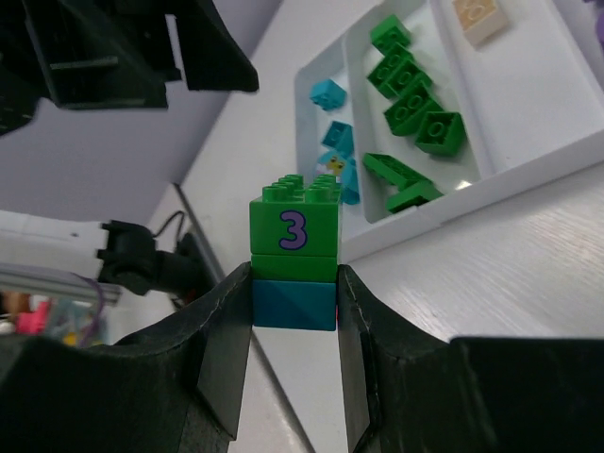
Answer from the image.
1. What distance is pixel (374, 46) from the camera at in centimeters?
Roughly 40.7 centimetres from the viewpoint.
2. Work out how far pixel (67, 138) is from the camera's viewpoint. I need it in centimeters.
About 68.8 centimetres.
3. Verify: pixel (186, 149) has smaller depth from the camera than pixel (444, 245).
nope
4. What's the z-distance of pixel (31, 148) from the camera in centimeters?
Pixel (31, 148) sits about 67.0 centimetres away.
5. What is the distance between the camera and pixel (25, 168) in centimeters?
It's about 68.0 centimetres away.
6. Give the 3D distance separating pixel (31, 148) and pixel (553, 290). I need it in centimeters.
81.4 centimetres
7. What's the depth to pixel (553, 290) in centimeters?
I'd estimate 24.0 centimetres.
